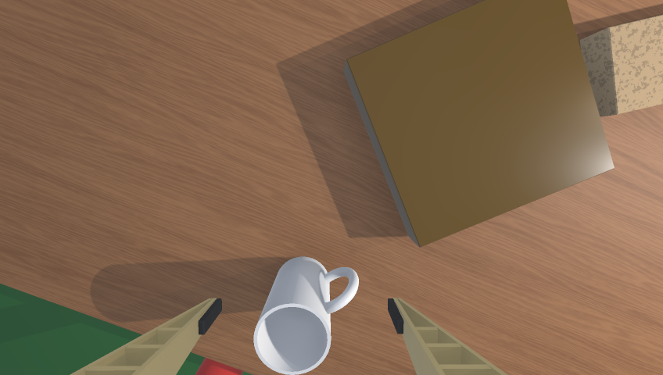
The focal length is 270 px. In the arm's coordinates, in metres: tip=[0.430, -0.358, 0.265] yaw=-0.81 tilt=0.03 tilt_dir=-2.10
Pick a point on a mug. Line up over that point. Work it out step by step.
Mug: at (296, 327)
Spot straight below the gripper: (318, 210)
Gap right in the image ≈ -0.023 m
Gap up in the image ≈ -0.119 m
Image right, in the arm's axes = (cos(yaw), sin(yaw)) = (cos(-0.81), sin(-0.81)) = (0.689, -0.724)
Image up, in the arm's axes = (-sin(yaw), cos(yaw)) = (0.724, 0.689)
Move = gap right * image right + gap up * image up = -0.023 * (0.689, -0.724) + (-0.119) * (0.724, 0.689) = (-0.102, -0.065) m
Goal = tip + move = (0.430, -0.358) + (-0.102, -0.065) = (0.328, -0.423) m
Distance to move = sqrt((-0.102)^2 + (-0.065)^2) = 0.121 m
Lined up to begin with (within 0.02 m)? 0.121 >= 0.02, so no
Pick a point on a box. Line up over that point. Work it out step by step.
Box: at (479, 113)
Spot straight below the gripper: (318, 210)
Gap right in the image ≈ 0.164 m
Gap up in the image ≈ 0.108 m
Image right, in the arm's axes = (cos(yaw), sin(yaw)) = (cos(-0.81), sin(-0.81)) = (0.689, -0.724)
Image up, in the arm's axes = (-sin(yaw), cos(yaw)) = (0.724, 0.689)
Move = gap right * image right + gap up * image up = 0.164 * (0.689, -0.724) + 0.108 * (0.724, 0.689) = (0.191, -0.044) m
Goal = tip + move = (0.430, -0.358) + (0.191, -0.044) = (0.621, -0.402) m
Distance to move = sqrt(0.191^2 + (-0.044)^2) = 0.196 m
Lined up to begin with (within 0.02 m)? 0.196 >= 0.02, so no
